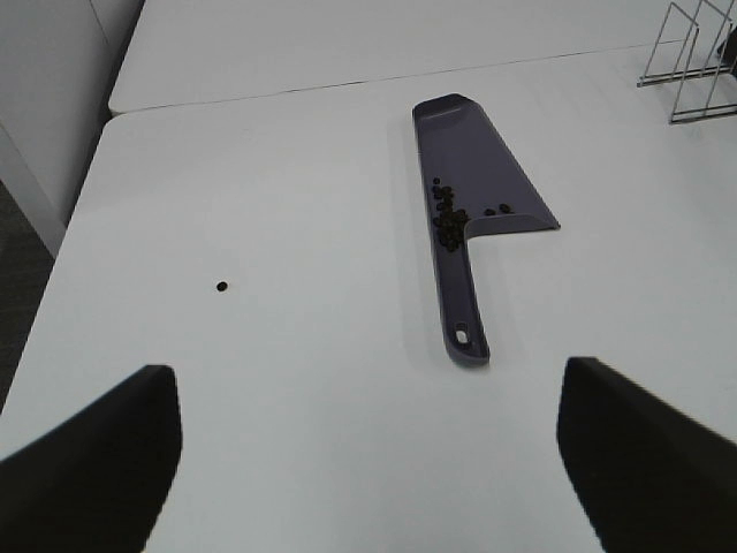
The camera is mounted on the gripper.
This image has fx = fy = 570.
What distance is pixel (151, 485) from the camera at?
10.6 centimetres

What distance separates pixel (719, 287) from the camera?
43.5 centimetres

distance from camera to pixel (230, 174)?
57.1 centimetres

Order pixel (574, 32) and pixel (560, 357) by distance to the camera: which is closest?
pixel (560, 357)

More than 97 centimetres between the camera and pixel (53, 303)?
no

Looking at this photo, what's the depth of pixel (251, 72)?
69.6 centimetres

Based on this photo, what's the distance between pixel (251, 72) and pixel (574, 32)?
39.5 centimetres

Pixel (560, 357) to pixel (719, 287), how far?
14.2 centimetres

